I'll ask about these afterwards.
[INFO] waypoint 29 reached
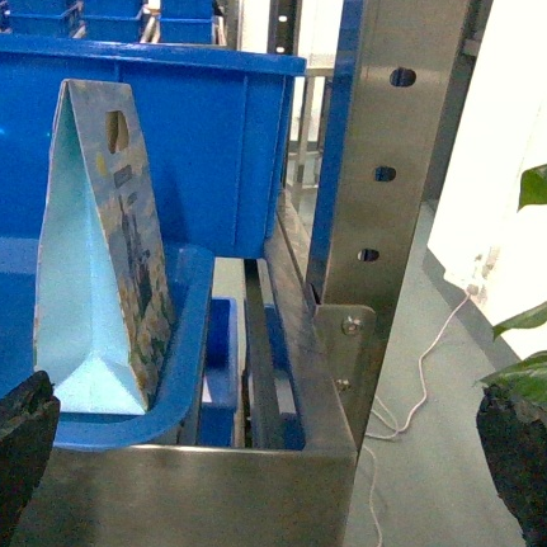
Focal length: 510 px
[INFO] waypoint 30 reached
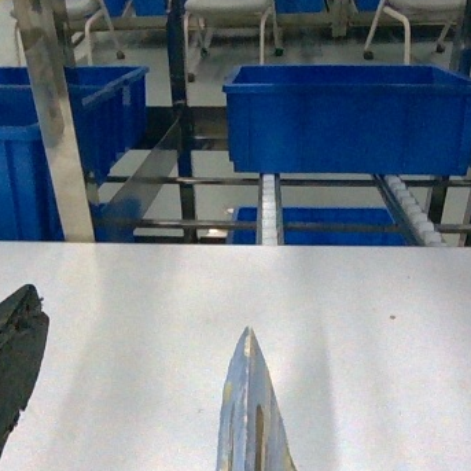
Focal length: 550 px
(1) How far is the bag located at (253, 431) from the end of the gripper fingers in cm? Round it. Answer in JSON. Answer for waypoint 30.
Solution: {"answer_cm": 20}
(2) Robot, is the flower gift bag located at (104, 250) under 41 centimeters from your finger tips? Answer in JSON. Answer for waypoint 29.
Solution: {"answer": true}
